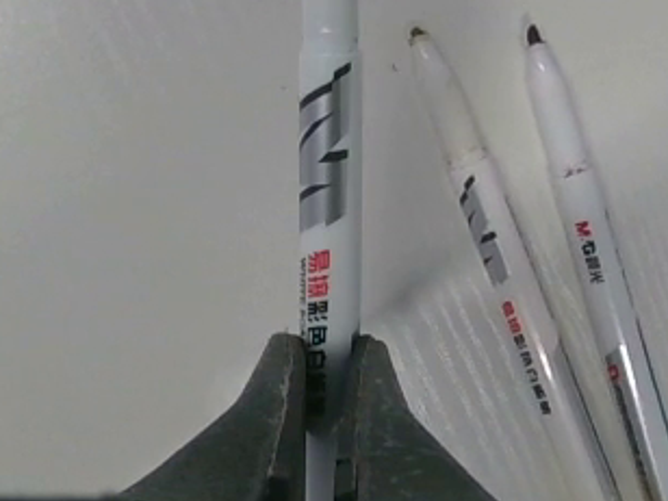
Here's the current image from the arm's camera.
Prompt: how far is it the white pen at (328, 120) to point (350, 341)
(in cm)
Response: 3.6 cm

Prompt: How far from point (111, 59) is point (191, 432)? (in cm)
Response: 8.3 cm

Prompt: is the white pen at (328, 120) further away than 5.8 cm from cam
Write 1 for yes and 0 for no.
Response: 1

